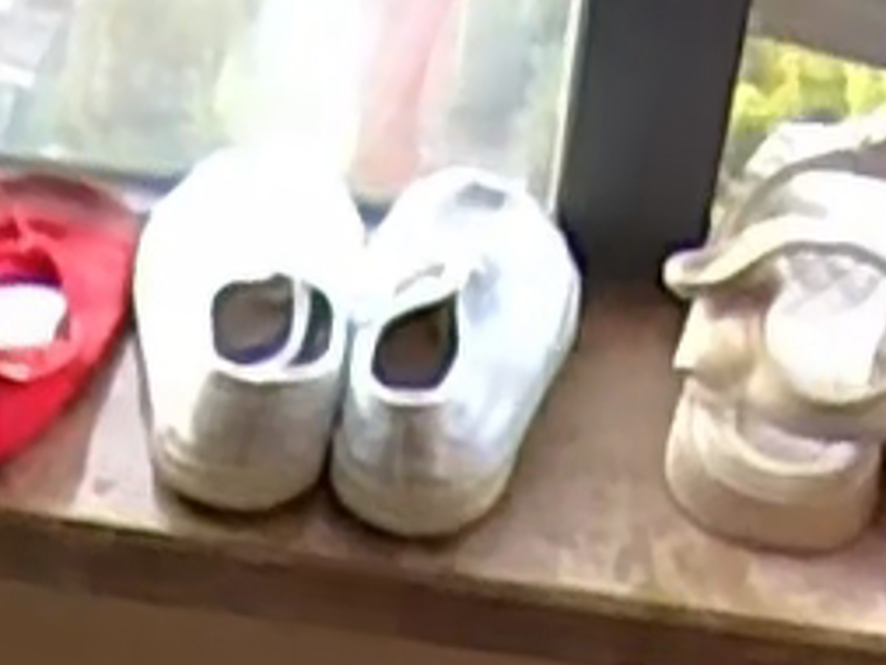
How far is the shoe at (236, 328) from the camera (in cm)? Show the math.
Opposite edges: (268, 145), (208, 509)
True span across the line of sight: about 12.8 cm
Span in the image = sqrt((268 - 208)^2 + (509 - 145)^2) = 369 px
Focal length: about 2120 px
Distance = focal length * true span / span in the image = 2120 * 12.8 / 369 = 73.5 cm
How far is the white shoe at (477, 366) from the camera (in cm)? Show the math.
Opposite edges: (489, 171), (423, 538)
True span across the line of sight: about 13.1 cm
Span in the image = sqrt((489 - 423)^2 + (538 - 171)^2) = 373 px
Distance = focal length * true span / span in the image = 2120 * 13.1 / 373 = 74.5 cm
